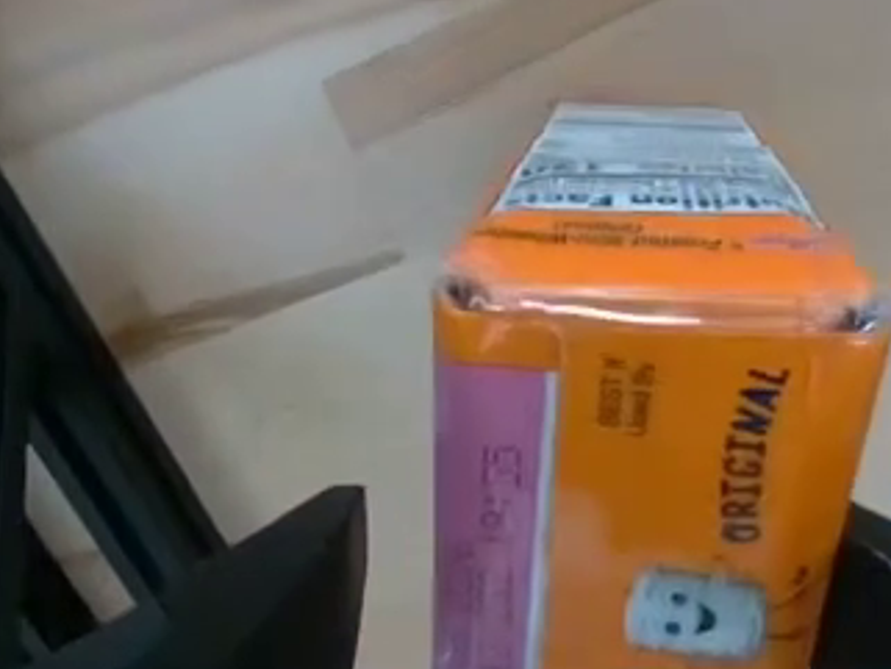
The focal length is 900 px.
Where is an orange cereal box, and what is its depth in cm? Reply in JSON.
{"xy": [653, 506], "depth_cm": 8.9}
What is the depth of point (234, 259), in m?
0.220
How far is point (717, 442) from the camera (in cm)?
8.5
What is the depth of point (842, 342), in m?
0.080
